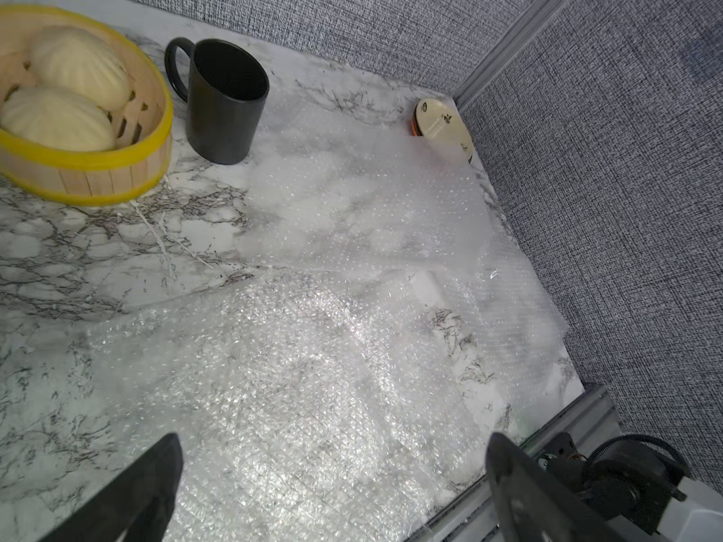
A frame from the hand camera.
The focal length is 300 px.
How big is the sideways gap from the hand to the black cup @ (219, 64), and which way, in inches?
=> left 4.9
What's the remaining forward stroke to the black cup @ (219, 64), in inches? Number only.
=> 14.0
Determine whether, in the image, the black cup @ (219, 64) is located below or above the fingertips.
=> above
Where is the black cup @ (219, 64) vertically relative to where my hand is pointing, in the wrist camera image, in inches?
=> up 5.3
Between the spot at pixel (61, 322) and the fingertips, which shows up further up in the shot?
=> the spot at pixel (61, 322)
